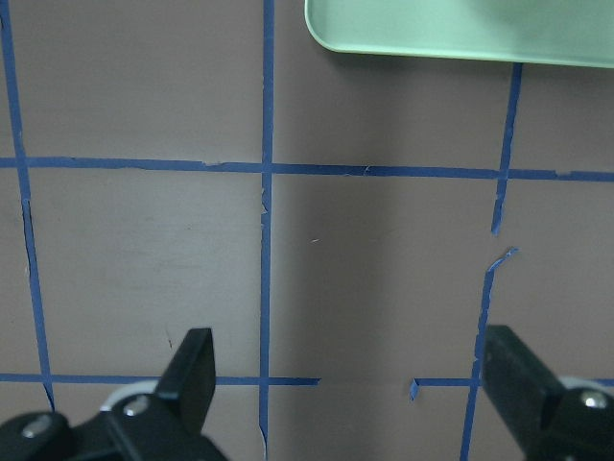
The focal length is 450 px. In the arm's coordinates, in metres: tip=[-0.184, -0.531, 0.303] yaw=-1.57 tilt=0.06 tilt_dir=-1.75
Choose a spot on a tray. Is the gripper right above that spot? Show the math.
Tray: at (570, 33)
Going straight down, the gripper lands at: (316, 202)
Offset right in the image ≈ 0.244 m
Offset up in the image ≈ 0.159 m
Image right, in the arm's axes = (cos(yaw), sin(yaw)) = (cos(-1.57), sin(-1.57)) = (0.001, -1.000)
Image up, in the arm's axes = (-sin(yaw), cos(yaw)) = (1.000, 0.001)
Move = offset right × image right + offset up × image up = 0.244 × (0.001, -1.000) + 0.159 × (1.000, 0.001) = (0.159, -0.244) m
Target = tip + move = (-0.184, -0.531) + (0.159, -0.244) = (-0.025, -0.775) m
Length of the move = √(0.159² + (-0.244)²) = 0.291 m
Lined up (within 0.02 m)? 0.291 ≥ 0.02, so no
